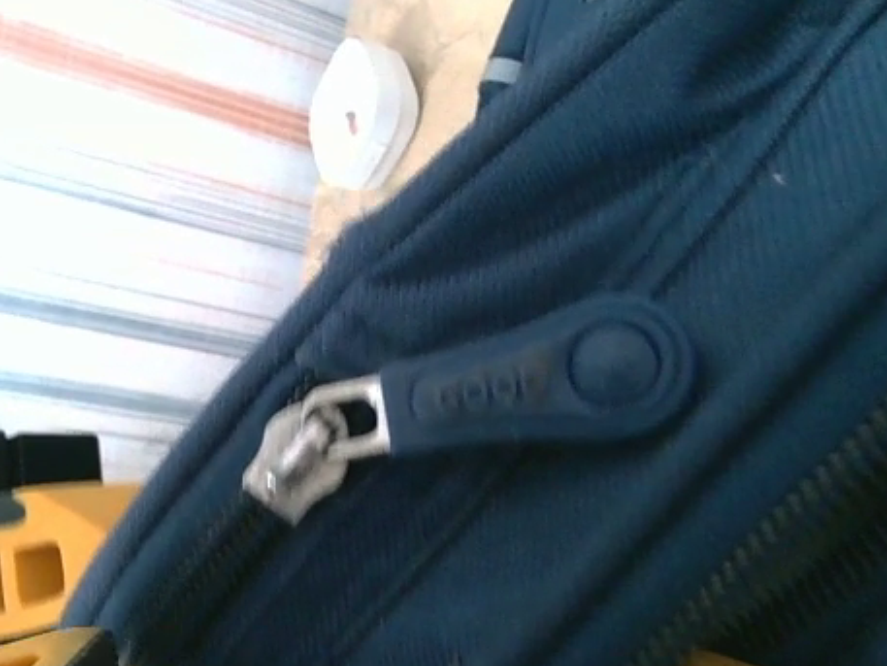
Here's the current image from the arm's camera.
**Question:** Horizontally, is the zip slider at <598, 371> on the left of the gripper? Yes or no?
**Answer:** No.

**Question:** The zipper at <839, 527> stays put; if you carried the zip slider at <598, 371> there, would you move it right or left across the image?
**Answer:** right

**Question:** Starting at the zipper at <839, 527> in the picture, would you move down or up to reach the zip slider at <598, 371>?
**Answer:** up

